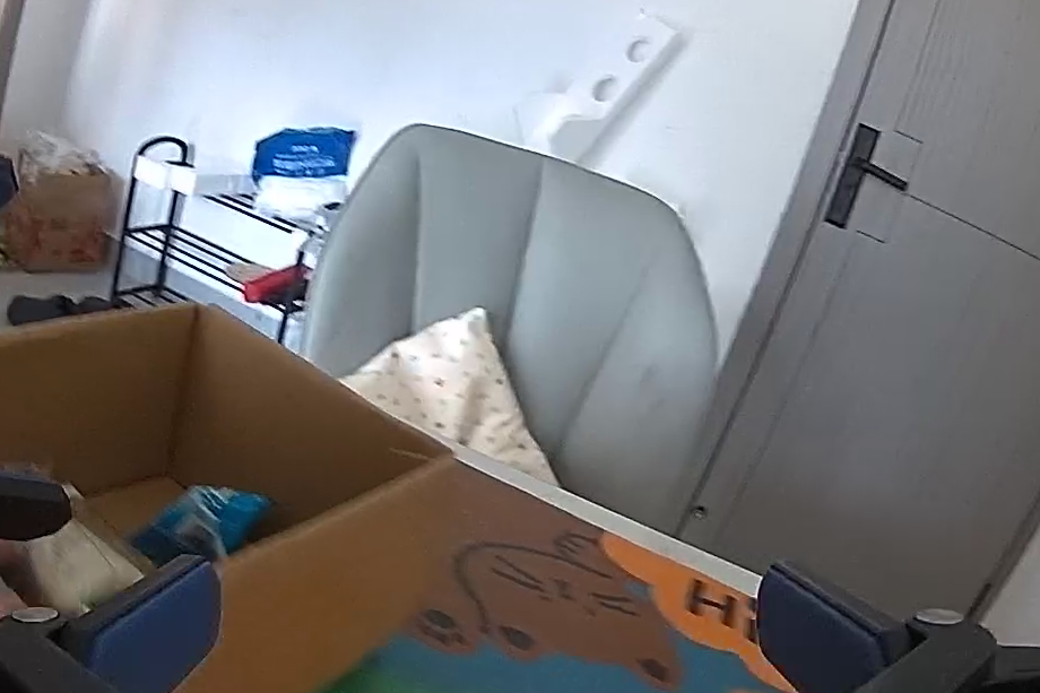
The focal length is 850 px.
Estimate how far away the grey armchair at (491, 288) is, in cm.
95.3
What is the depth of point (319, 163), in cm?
213.5
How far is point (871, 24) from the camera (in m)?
1.636
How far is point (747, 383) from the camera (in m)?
1.920
